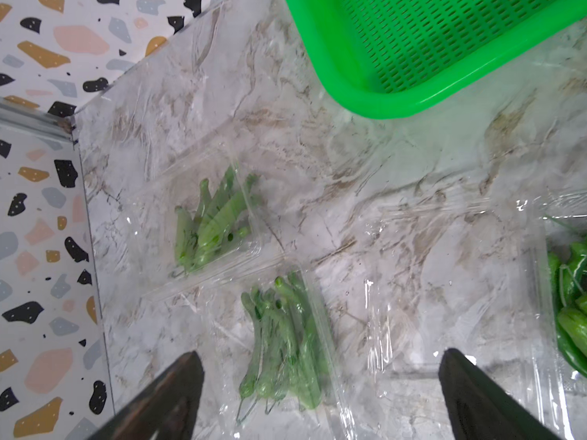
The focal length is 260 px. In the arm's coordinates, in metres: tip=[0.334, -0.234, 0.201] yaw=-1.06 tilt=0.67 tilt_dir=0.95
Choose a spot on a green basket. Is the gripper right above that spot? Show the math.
Green basket: pixel (403, 36)
Going straight down, the gripper lands at: (380, 288)
Gap right in the picture ≈ 0.033 m
Gap up in the picture ≈ 0.250 m
Picture right, in the arm's axes = (cos(yaw), sin(yaw)) = (cos(-1.06), sin(-1.06)) = (0.489, -0.872)
Picture up, in the arm's axes = (-sin(yaw), cos(yaw)) = (0.872, 0.489)
Move = gap right * picture right + gap up * picture up = 0.033 * (0.489, -0.872) + 0.250 * (0.872, 0.489) = (0.234, 0.093) m
New position = tip + move = (0.334, -0.234) + (0.234, 0.093) = (0.568, -0.141) m
Length of the move = sqrt(0.234^2 + 0.093^2) = 0.252 m
Lined up (within 0.02 m)? 0.252 >= 0.02, so no
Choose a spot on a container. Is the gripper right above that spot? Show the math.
Container: pixel (148, 210)
Going straight down, the gripper lands at: (380, 288)
Gap right in the picture ≈ -0.341 m
Gap up in the picture ≈ 0.093 m
Picture right, in the arm's axes = (cos(yaw), sin(yaw)) = (cos(-1.06), sin(-1.06)) = (0.489, -0.872)
Picture up, in the arm's axes = (-sin(yaw), cos(yaw)) = (0.872, 0.489)
Move = gap right * picture right + gap up * picture up = -0.341 * (0.489, -0.872) + 0.093 * (0.872, 0.489) = (-0.086, 0.343) m
New position = tip + move = (0.334, -0.234) + (-0.086, 0.343) = (0.248, 0.109) m
Length of the move = sqrt((-0.086)^2 + 0.343^2) = 0.354 m
Lined up (within 0.02 m)? 0.354 >= 0.02, so no
